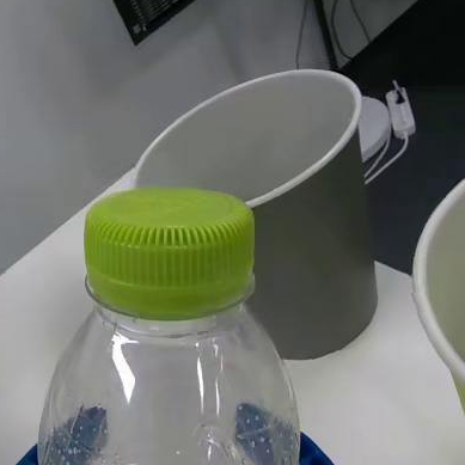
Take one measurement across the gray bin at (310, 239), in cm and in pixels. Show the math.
Actual size: about 25.7 cm
Edges: (213, 96), (376, 289)
Size in the image = sqrt((376 - 213)^2 + (289 - 96)^2) = 253 px
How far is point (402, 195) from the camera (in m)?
1.615
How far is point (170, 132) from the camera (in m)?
0.478
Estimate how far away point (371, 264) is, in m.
0.458
